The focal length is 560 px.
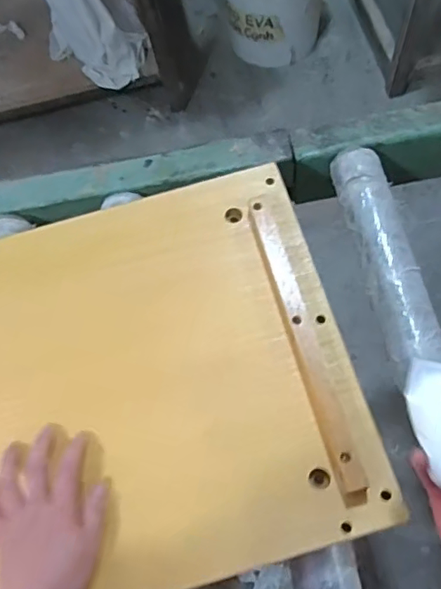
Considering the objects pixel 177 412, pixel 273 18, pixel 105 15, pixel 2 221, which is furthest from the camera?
pixel 273 18

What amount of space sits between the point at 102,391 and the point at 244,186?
0.270m

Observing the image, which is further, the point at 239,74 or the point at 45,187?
the point at 239,74

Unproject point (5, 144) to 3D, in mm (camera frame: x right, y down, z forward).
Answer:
(-641, -448, 1694)

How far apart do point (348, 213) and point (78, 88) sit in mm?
1122

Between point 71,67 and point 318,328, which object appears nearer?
point 318,328

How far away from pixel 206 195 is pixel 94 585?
40.4cm

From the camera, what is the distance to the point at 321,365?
0.526 metres

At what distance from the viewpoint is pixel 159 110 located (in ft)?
5.457

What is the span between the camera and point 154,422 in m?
0.551

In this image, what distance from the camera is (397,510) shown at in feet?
1.611

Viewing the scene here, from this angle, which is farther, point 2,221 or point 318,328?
point 2,221

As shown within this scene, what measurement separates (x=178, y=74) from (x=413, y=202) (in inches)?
31.45

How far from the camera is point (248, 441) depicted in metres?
0.535

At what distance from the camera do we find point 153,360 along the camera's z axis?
580 millimetres

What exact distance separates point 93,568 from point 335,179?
494mm

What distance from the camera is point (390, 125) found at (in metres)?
0.701

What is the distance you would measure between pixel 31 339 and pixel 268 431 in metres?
0.264

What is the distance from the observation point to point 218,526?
507mm

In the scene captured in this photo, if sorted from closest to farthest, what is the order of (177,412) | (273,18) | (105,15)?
(177,412), (105,15), (273,18)

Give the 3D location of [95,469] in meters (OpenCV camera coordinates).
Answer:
(-0.116, 0.163, 0.530)

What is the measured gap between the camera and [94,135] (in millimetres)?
1738

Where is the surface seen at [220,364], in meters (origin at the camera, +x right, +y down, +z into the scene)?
(0.000, 0.070, 0.565)
